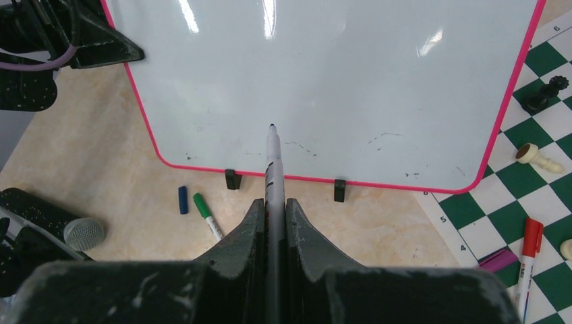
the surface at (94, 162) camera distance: 51.6 cm
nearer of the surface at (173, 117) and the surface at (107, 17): The surface at (107, 17)
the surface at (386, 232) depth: 36.1 cm
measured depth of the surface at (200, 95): 34.8 cm
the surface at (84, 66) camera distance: 34.7 cm
